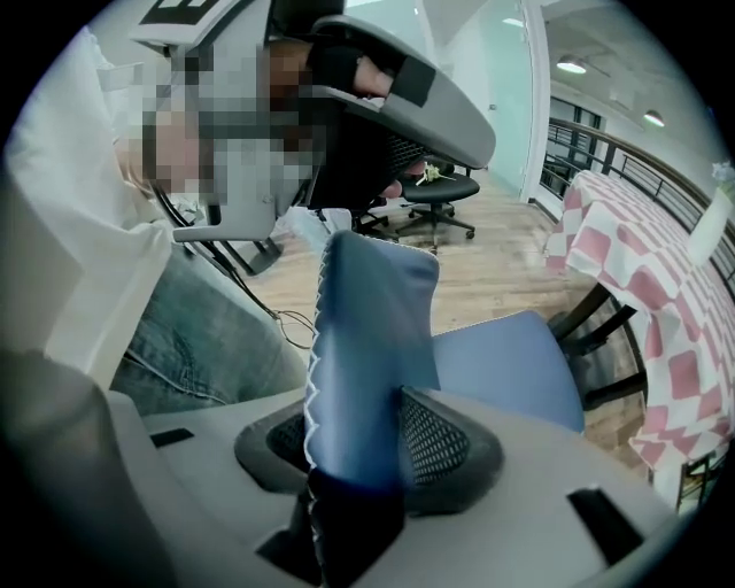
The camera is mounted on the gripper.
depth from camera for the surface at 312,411 ~7.2 cm
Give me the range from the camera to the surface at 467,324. ~86.5 cm
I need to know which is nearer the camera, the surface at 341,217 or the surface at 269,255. the surface at 341,217
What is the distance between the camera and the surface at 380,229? ~158.0 cm
